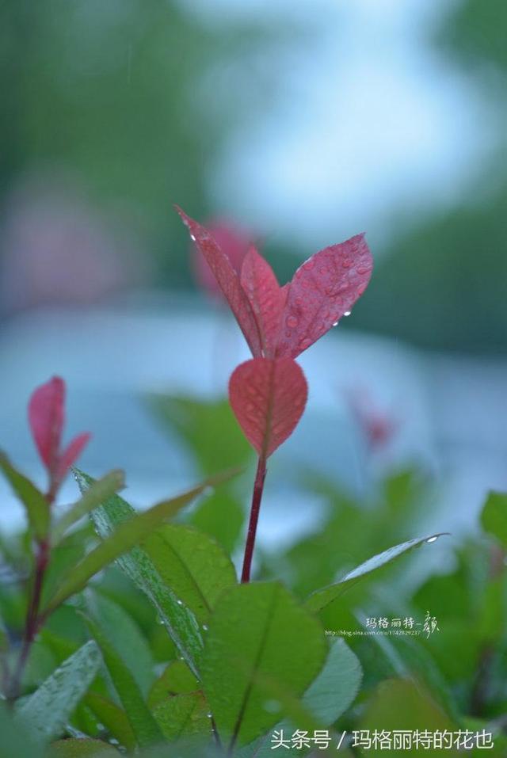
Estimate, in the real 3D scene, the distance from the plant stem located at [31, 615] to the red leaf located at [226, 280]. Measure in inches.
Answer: approximately 4.2in
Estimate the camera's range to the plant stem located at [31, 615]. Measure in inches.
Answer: approximately 14.8in
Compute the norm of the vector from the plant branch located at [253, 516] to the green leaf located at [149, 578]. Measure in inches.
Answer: approximately 1.5in
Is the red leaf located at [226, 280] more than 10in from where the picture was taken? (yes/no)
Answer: yes
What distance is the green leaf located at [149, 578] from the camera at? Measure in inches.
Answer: approximately 15.5in
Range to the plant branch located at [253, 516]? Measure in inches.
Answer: approximately 15.0in
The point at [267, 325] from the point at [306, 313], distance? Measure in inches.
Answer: approximately 0.5in
